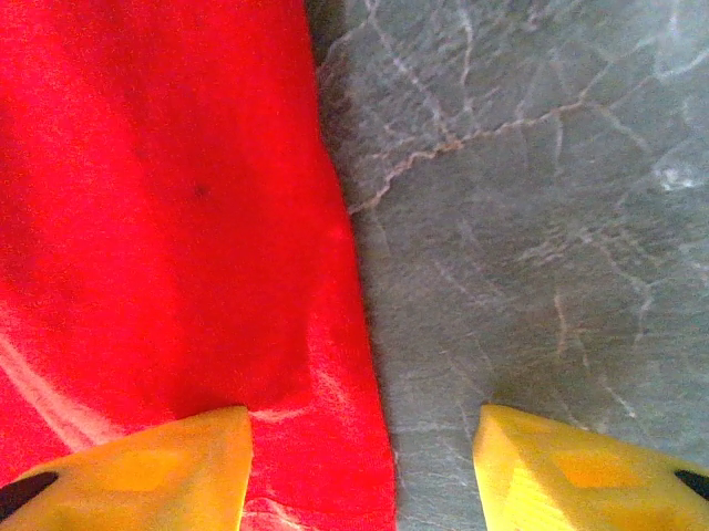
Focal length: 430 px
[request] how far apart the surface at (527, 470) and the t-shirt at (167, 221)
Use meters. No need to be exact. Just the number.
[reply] 0.07
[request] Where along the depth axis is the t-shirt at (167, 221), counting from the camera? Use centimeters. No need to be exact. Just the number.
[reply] 7
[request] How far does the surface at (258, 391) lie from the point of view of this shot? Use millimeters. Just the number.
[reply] 91
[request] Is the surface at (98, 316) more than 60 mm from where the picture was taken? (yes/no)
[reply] yes
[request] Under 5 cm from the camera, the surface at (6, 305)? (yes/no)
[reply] no
